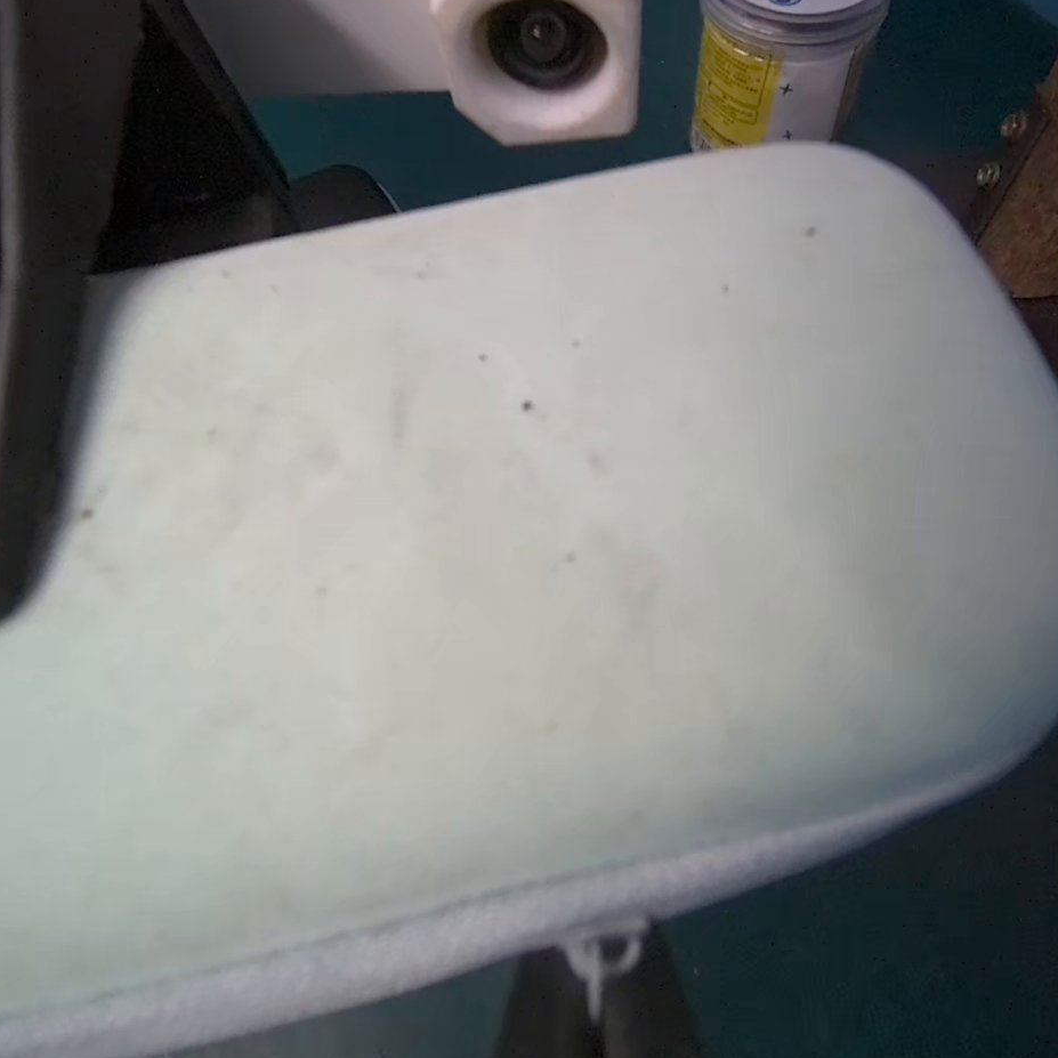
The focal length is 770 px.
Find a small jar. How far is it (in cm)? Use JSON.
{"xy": [783, 32], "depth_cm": 33.6}
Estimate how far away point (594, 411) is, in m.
0.080
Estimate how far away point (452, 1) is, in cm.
11.6
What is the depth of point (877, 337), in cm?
8.2
